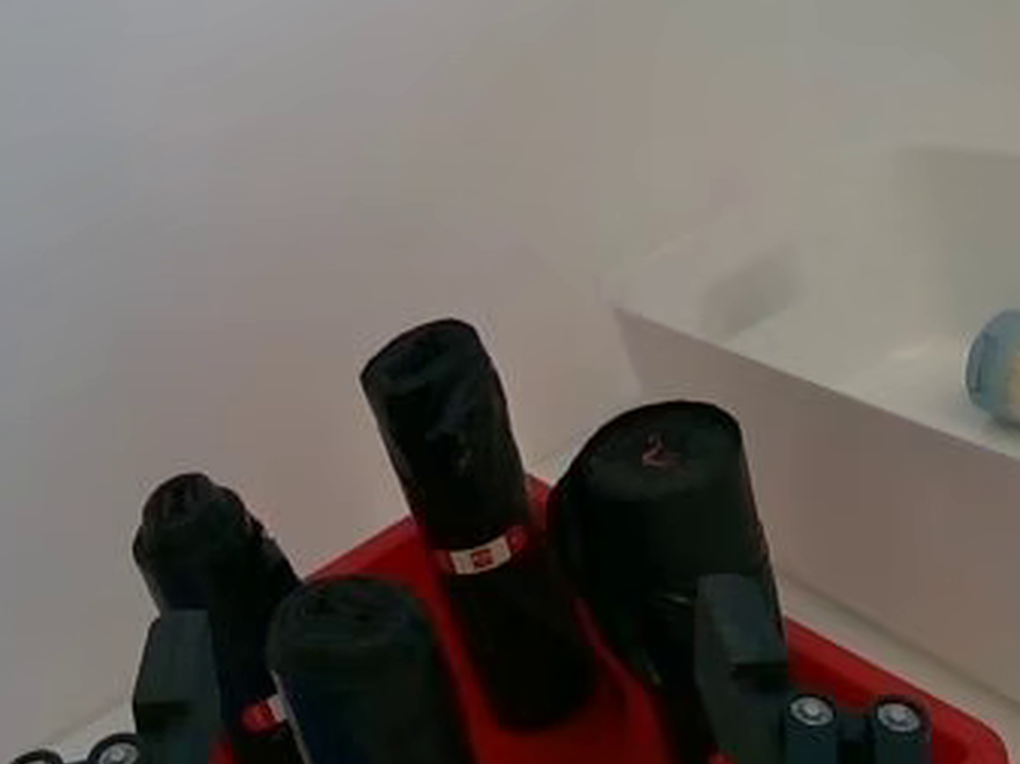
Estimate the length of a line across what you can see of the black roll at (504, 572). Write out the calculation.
True span ≈ 15.7 cm
Edges: (410, 330), (560, 716)
Span in the image = √((560 - 410)² + (716 - 330)²) = 414 px
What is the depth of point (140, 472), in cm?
52.9
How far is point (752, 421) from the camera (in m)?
0.458
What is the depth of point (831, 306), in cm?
59.9
